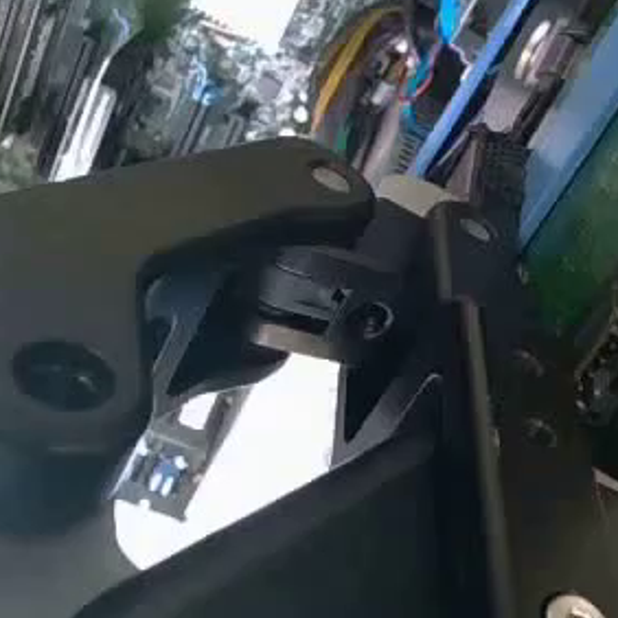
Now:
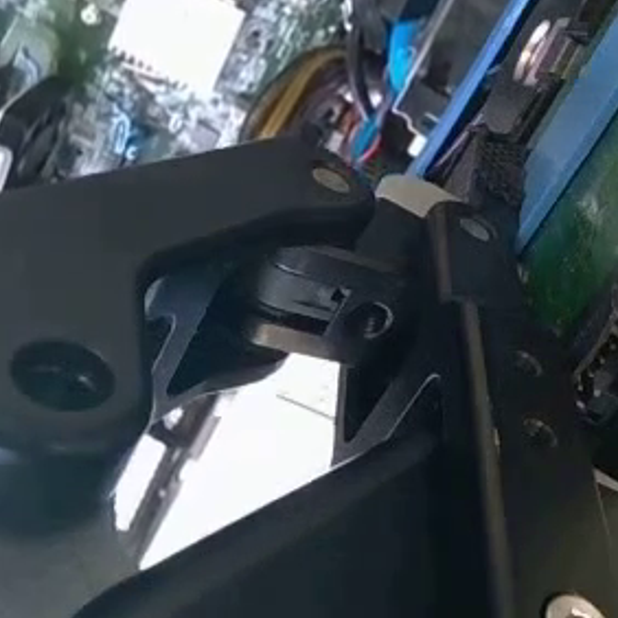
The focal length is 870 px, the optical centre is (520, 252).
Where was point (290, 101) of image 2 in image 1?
[352, 51]
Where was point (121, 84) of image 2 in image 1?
[198, 40]
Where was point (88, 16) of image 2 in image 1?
out of view
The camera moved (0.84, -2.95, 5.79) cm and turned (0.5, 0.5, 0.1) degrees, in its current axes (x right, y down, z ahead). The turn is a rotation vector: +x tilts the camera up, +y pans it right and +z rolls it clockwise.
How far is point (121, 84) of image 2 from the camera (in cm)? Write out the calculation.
Same point in image 1: (198, 40)
Lens distortion: small
Corrected for the turn = (198, 40) rotated by (-0.5, -0.5, -0.1) degrees = (190, 48)
Disparity in x = 190 - 121 = 69 px
Pixels from centre = 190 - 520 = -330 px
Depth = (focal length * move right - pixels from centre * move ahead) / disparity = (870 * 0.84 - (-330) * 5.79) / 69 = (730.8 - (-1910.7)) / 69 = 2641.5 / 69 = 38.3 cm
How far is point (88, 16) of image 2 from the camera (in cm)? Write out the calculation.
Same point in image 1: out of view, so can't triangulate
Depth by eye ≈ 36.1 cm
